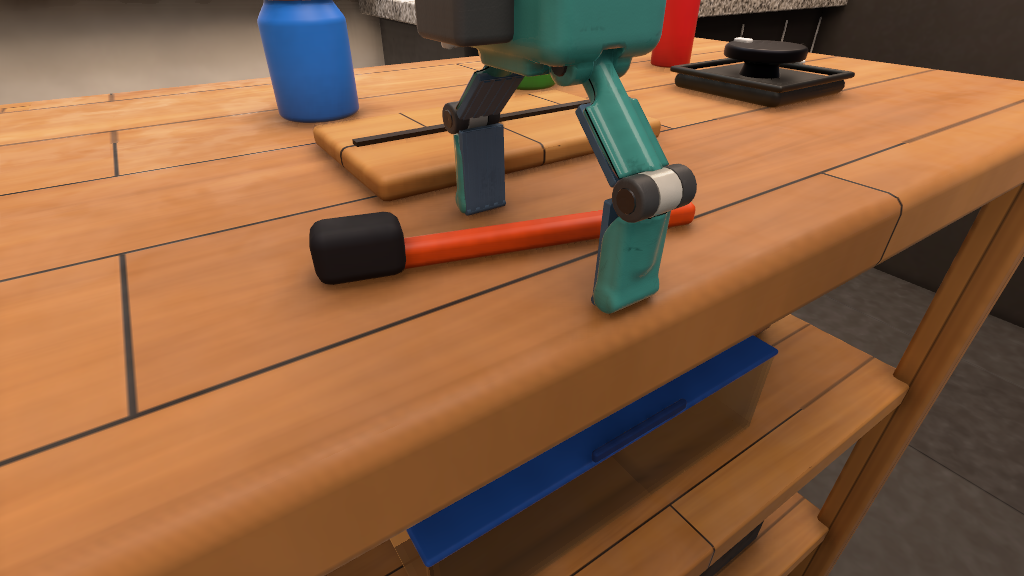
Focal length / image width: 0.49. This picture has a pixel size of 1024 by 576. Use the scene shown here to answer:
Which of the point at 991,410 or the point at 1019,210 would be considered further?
the point at 991,410

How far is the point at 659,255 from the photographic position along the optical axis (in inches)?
7.53

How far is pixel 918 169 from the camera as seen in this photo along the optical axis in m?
0.331

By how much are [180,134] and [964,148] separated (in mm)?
579

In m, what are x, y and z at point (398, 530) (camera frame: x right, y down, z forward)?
(-0.037, 0.078, 0.166)

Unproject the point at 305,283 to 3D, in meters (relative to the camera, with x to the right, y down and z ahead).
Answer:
(-0.086, -0.002, 0.214)

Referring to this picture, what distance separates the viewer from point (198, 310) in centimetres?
19.8

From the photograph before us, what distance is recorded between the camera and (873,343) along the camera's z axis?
165.8cm

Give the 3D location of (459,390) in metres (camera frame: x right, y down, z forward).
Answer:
(-0.017, 0.032, 0.162)

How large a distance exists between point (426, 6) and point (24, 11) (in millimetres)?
1623

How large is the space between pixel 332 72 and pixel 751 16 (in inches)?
70.55

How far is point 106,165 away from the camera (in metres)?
0.336

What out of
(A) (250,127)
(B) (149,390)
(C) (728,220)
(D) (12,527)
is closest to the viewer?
(D) (12,527)

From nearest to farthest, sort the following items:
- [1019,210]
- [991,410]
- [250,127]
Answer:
[250,127], [1019,210], [991,410]

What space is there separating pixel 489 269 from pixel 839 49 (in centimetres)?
228.9

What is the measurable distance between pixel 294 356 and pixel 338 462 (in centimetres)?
4.9

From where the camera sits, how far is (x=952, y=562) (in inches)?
41.59

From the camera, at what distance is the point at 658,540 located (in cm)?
52.9

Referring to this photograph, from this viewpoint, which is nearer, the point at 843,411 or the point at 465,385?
the point at 465,385

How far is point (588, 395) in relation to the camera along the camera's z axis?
0.194 metres

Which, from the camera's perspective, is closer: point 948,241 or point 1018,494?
point 1018,494

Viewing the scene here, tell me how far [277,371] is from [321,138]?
22.8cm

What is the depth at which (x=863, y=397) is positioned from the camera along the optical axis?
0.702 m
